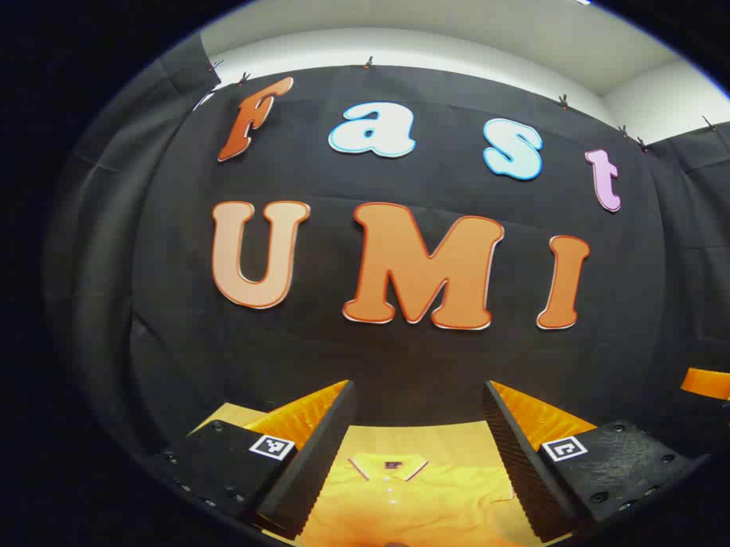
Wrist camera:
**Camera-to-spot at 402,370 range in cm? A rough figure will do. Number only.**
63

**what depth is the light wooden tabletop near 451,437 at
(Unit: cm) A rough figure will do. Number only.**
58

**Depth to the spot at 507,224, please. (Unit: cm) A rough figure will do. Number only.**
55

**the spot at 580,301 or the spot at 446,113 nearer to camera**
spot at 580,301

